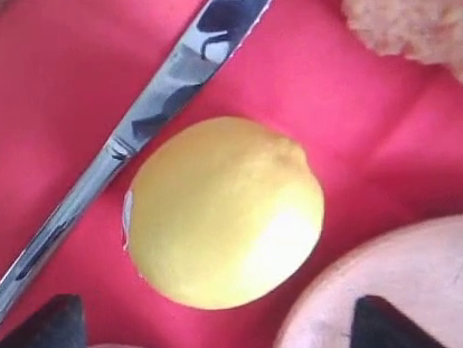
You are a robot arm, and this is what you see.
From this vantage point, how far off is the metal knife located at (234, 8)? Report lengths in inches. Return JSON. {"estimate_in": 7.1}
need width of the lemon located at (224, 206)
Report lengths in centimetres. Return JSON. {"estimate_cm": 5.9}
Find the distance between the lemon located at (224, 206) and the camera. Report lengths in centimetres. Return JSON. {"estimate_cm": 15.1}
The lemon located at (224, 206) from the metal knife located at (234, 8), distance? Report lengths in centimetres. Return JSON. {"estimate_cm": 7.1}
